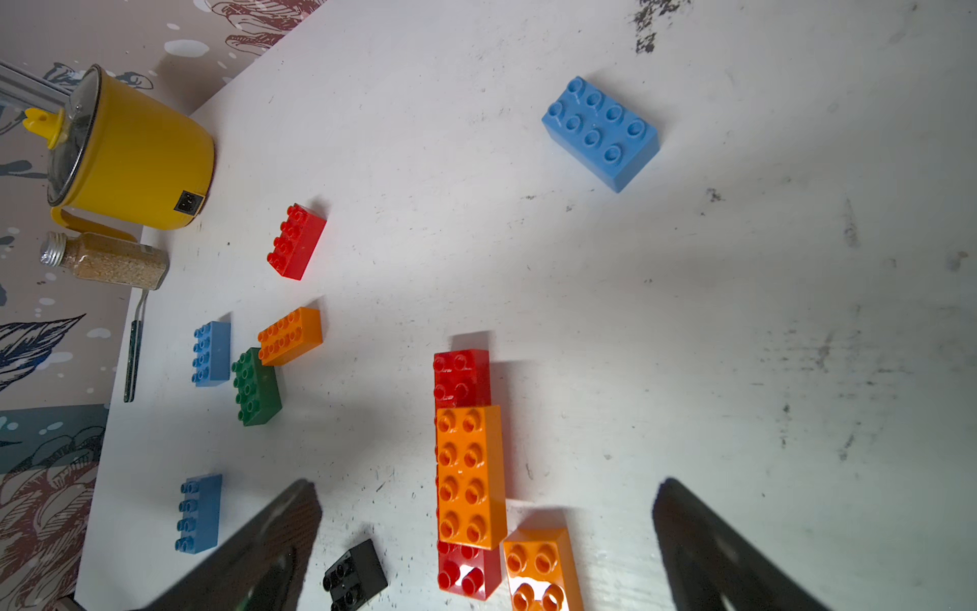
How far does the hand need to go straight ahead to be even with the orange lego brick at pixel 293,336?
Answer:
19.5 cm
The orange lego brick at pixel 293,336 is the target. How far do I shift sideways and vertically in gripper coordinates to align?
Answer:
Left: 17.3 cm, down: 7.3 cm
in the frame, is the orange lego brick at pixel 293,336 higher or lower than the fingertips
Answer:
Higher
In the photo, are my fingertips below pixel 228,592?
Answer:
No
